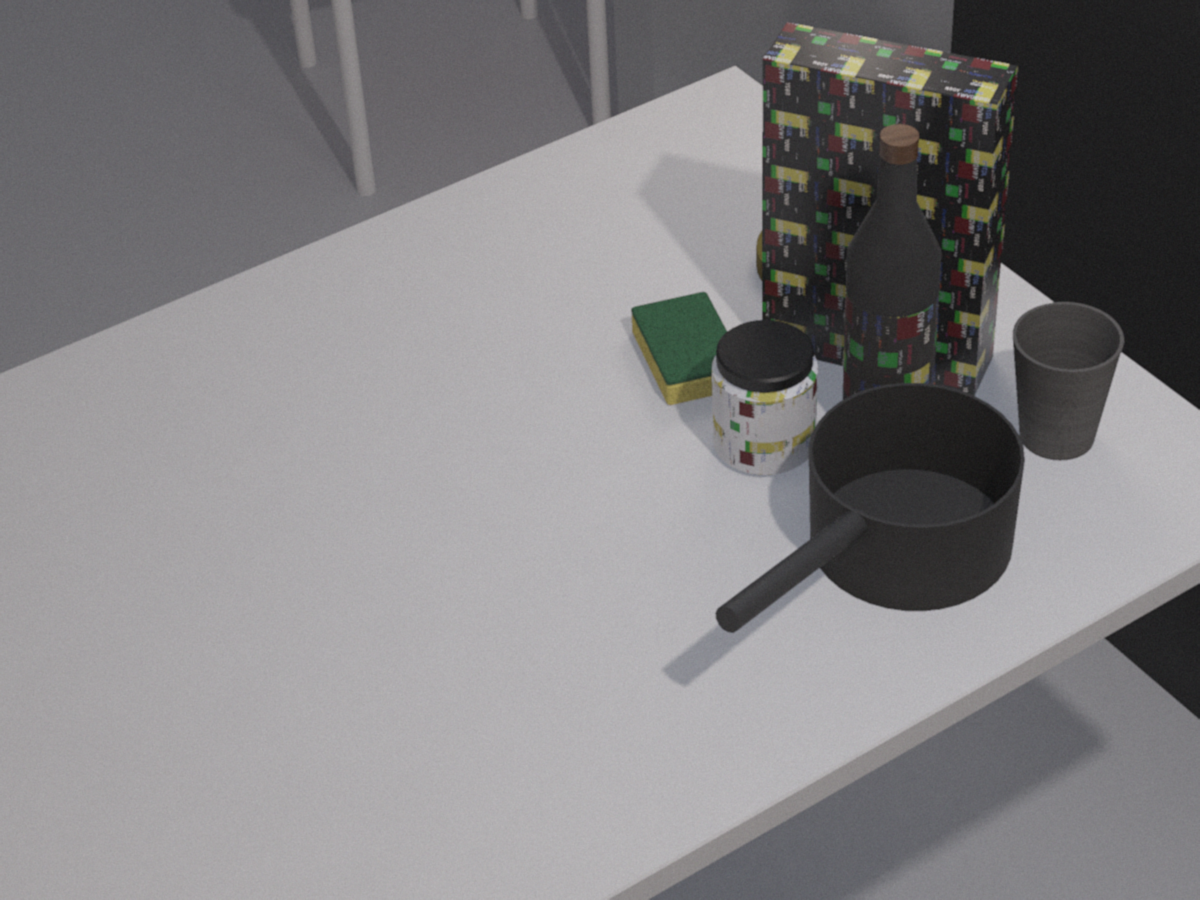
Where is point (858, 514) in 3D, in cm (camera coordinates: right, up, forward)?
(19.9, -5.0, 186.3)

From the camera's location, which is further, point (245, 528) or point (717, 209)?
point (717, 209)

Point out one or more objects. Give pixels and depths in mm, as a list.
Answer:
- pot (905,480): 2021 mm
- bottle (892,278): 1926 mm

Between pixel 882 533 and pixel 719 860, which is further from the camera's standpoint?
pixel 719 860

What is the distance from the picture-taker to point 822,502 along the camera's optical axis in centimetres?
189.8

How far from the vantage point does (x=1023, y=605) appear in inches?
75.35

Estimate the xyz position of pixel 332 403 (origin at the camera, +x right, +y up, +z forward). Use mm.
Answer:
(-236, 41, 2133)

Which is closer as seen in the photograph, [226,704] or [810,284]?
[226,704]

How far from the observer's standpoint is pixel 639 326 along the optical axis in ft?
7.048

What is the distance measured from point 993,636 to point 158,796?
25.70 inches

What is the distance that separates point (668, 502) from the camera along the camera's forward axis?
202.0cm

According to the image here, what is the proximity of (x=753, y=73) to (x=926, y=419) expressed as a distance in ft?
5.753

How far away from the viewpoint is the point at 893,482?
2.020 meters

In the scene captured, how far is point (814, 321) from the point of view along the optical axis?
2.118 meters

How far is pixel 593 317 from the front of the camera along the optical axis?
86.85 inches

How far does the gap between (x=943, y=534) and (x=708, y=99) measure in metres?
0.752

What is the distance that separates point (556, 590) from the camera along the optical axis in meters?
1.949

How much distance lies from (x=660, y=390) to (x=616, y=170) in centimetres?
33.8
